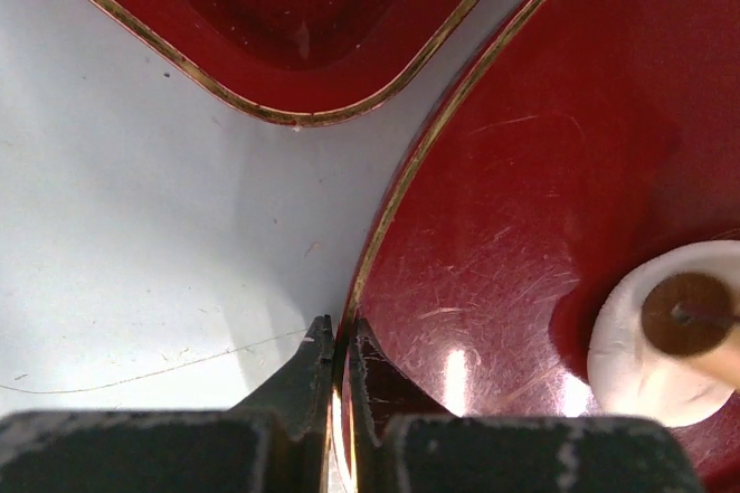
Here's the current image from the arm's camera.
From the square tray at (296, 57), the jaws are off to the right as seen in the photo.
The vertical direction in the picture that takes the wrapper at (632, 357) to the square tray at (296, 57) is up.
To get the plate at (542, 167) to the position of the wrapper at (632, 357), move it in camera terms 0.042 metres right, 0.060 metres down and 0.026 metres forward.
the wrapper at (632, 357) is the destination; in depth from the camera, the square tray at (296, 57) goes farther
